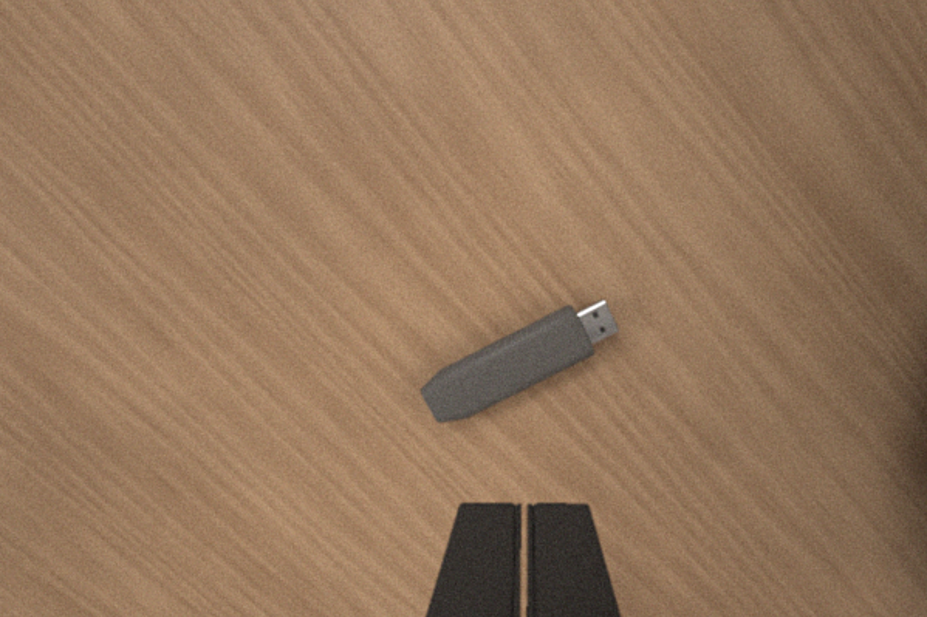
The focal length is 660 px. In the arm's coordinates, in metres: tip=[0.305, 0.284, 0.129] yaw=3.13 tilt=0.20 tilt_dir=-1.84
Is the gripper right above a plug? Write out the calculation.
Plug: at (517, 361)
Spot straight below the gripper: (513, 439)
Offset right in the picture ~ 0.001 m
Offset up in the picture ~ 0.019 m
Picture right, in the arm's axes = (cos(yaw), sin(yaw)) = (cos(3.13), sin(3.13)) = (-1.000, 0.012)
Picture up, in the arm's axes = (-sin(yaw), cos(yaw)) = (-0.012, -1.000)
Move = offset right * picture right + offset up * picture up = 0.001 * (-1.000, 0.012) + 0.019 * (-0.012, -1.000) = (-0.001, -0.019) m
New position = tip + move = (0.305, 0.284) + (-0.001, -0.019) = (0.304, 0.265) m
Distance to move = sqrt((-0.001)**2 + (-0.019)**2) = 0.019 m
Lined up (within 0.02 m)? 0.019 < 0.02, so yes
